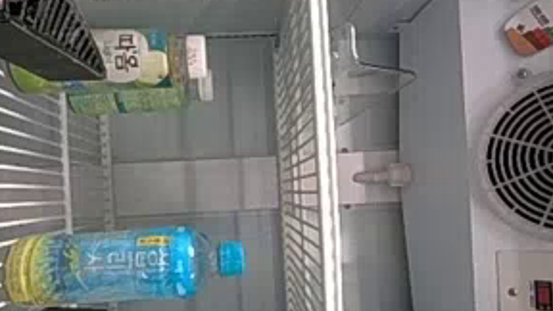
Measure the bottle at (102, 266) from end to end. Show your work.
Actual span ≈ 20.8 cm
Opposite edges: (3, 273), (243, 258)
Apparent span = √((243 - 3)² + (273 - 258)²) = 240 px
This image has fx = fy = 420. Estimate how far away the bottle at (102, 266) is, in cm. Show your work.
Distance = focal length · actual span / apparent span = 420 · 20.8 / 240 = 36.4 cm
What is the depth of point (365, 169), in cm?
66.8
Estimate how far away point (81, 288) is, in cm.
36.1
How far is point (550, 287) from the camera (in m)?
0.446
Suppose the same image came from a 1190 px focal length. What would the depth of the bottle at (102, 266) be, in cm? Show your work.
Distance = focal length · actual span / apparent span = 1190 · 20.8 / 240 = 103.1 cm
